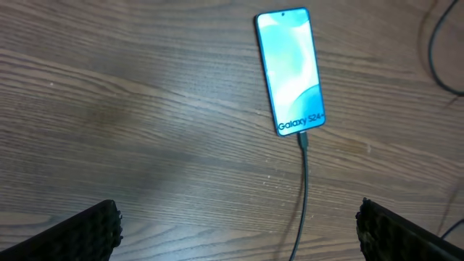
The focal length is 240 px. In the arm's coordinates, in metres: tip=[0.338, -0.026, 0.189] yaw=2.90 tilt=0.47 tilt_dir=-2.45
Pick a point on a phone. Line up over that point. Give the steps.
Phone: pixel (284, 32)
Spot straight below the gripper: (183, 145)
Error right in the picture ~ 0.125 m
Error up in the picture ~ 0.142 m
Picture right, in the arm's axes = (cos(yaw), sin(yaw)) = (cos(2.90), sin(2.90)) = (-0.971, 0.239)
Picture up, in the arm's axes = (-sin(yaw), cos(yaw)) = (-0.239, -0.971)
Move = error right * picture right + error up * picture up = 0.125 * (-0.971, 0.239) + 0.142 * (-0.239, -0.971) = (-0.155, -0.108) m
Target = tip + move = (0.338, -0.026) + (-0.155, -0.108) = (0.183, -0.134) m
Distance to move = sqrt((-0.155)**2 + (-0.108)**2) = 0.189 m
Lined up to begin with (within 0.02 m)? 0.189 >= 0.02, so no
